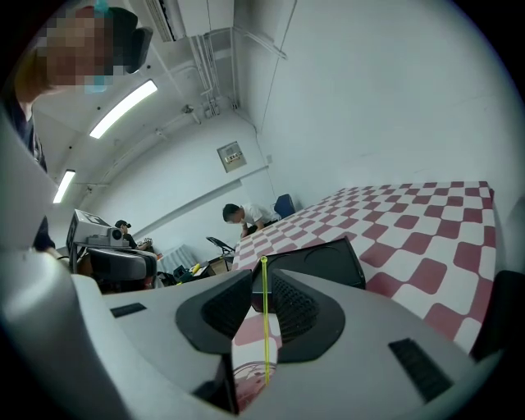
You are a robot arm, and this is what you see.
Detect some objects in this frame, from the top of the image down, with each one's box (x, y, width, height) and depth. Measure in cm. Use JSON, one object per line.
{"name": "blue chair", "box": [274, 194, 21, 24], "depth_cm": 205.5}
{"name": "black plastic tray", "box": [252, 237, 114, 76], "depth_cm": 22.6}
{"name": "black folding chair", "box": [206, 237, 29, 35], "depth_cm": 179.7}

